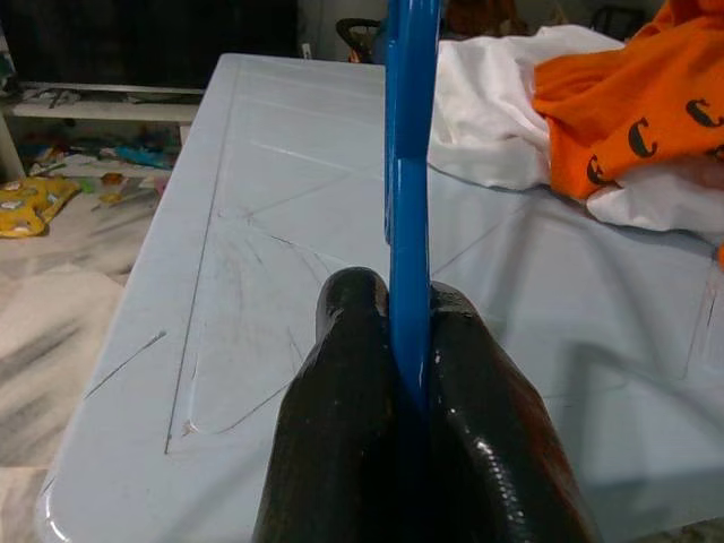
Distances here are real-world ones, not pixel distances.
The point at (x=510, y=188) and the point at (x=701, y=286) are 128 mm apart.
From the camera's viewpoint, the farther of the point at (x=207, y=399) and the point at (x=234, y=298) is the point at (x=234, y=298).
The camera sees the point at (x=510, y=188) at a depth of 321 mm.
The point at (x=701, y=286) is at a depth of 246 mm.
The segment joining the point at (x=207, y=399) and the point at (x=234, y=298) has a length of 57 mm.
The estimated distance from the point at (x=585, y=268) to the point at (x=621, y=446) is 121 mm.
